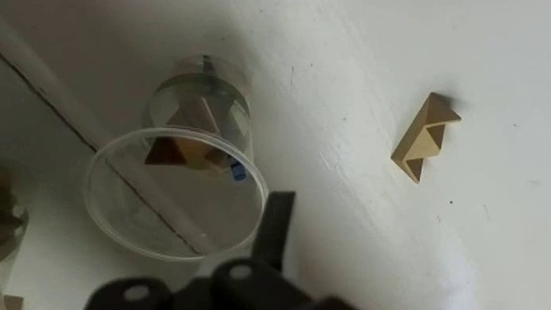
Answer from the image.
Say which is nearer to the lens: pixel x=220, y=24 or pixel x=323, y=268.
Pixel x=220, y=24
Can you tell how far pixel x=171, y=21 is from the camera?
Approximately 36.6 centimetres
Tell me how far into the scene pixel x=295, y=57 sits, measured from the camera.
Approximately 37.5 centimetres
What's the depth of pixel x=458, y=92 in this frame?
Approximately 38.1 centimetres
Please tell me the depth of pixel x=199, y=26 as seen from the camera.
Approximately 36.6 centimetres
